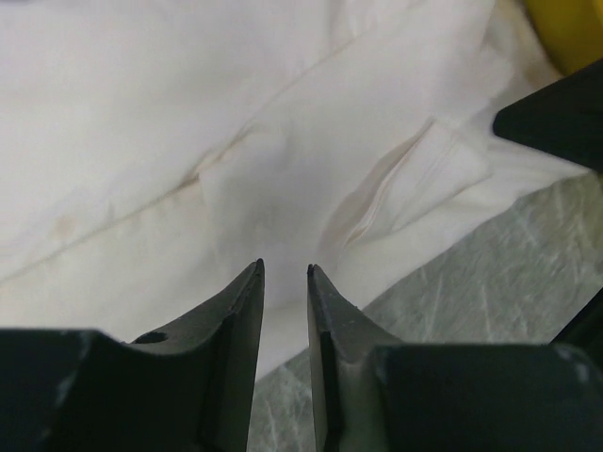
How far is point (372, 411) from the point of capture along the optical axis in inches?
1.65

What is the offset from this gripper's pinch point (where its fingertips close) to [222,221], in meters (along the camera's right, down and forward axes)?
(-0.039, -0.022, 0.066)

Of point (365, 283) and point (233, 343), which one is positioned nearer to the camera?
point (233, 343)

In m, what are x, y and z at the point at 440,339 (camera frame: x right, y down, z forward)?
(0.103, 0.082, 0.270)

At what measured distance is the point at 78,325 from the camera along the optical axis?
194 mm

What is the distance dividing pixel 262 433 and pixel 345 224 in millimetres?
143

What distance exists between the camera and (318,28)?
0.744ft

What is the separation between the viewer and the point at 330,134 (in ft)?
0.765

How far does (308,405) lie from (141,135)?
194 mm

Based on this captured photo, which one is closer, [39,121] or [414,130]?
[39,121]

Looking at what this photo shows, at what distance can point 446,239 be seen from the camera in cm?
26.3

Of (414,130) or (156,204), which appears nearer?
(156,204)

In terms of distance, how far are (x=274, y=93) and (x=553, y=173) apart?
0.233 m

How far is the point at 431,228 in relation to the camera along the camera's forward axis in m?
0.260

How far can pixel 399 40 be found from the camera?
0.802 ft

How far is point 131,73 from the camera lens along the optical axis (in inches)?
7.70

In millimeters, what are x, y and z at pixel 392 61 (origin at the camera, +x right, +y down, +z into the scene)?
(61, -111, 244)

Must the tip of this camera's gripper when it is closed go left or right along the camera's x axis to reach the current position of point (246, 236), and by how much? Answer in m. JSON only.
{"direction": "left", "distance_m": 0.026}

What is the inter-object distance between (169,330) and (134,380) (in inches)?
1.43

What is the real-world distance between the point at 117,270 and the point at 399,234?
0.582 ft

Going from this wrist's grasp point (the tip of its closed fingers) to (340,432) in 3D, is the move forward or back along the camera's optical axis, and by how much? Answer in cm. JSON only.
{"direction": "back", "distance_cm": 8.8}

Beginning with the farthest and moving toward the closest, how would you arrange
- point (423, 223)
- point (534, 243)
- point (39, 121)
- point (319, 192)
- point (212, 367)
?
point (534, 243)
point (423, 223)
point (319, 192)
point (39, 121)
point (212, 367)

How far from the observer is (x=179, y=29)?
202 millimetres

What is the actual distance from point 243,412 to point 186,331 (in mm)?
48

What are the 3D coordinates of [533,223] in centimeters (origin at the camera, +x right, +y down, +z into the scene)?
(18.7, -0.4, 29.2)

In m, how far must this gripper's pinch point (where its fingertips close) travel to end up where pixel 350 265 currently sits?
0.102

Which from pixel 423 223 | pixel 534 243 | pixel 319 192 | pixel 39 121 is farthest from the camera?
pixel 534 243
